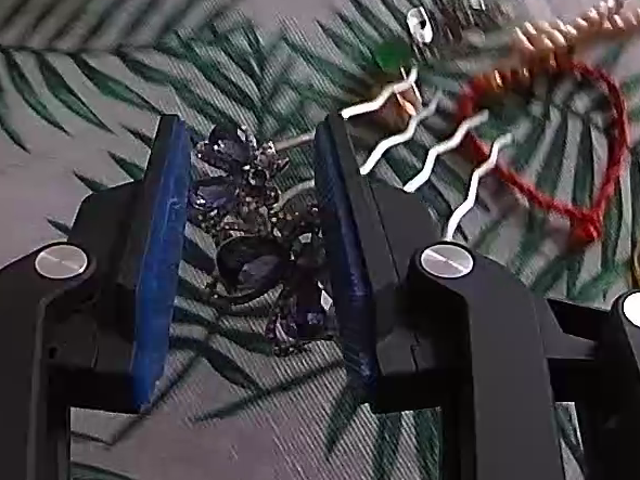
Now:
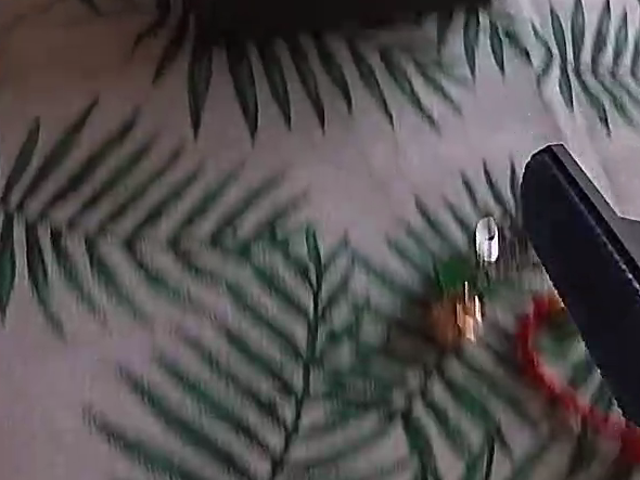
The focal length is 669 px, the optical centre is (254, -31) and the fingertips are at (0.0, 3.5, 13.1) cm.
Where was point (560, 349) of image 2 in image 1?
[501, 130]
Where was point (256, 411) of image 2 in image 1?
[213, 202]
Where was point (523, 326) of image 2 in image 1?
[462, 108]
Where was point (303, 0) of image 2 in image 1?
out of view
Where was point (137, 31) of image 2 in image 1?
out of view
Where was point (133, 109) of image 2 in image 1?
out of view
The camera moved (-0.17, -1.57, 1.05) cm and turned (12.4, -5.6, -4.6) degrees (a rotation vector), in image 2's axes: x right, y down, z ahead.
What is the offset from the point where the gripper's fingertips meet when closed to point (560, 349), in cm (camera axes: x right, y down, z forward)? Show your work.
Same point in image 1: (501, 130)
Lens distortion: too large to triangulate
Depth ~ 15.4 cm
Right of the camera ~ 8.8 cm
Down from the camera ~ 10.9 cm
Offset = (right, down, depth) - fingertips = (8.8, 10.9, 15.4) - (0.0, 3.5, 13.1) = (8.8, 7.4, 2.3) cm
Would the fingertips close on that exact spot? no
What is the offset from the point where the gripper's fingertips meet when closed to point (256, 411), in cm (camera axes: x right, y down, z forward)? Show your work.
Same point in image 1: (213, 202)
Lens distortion: too large to triangulate
Depth ~ 14.2 cm
Right of the camera ~ 0.1 cm
Down from the camera ~ 11.2 cm
Offset = (right, down, depth) - fingertips = (0.1, 11.2, 14.2) - (0.0, 3.5, 13.1) = (0.1, 7.7, 1.1) cm
Would the fingertips close on that exact spot? no
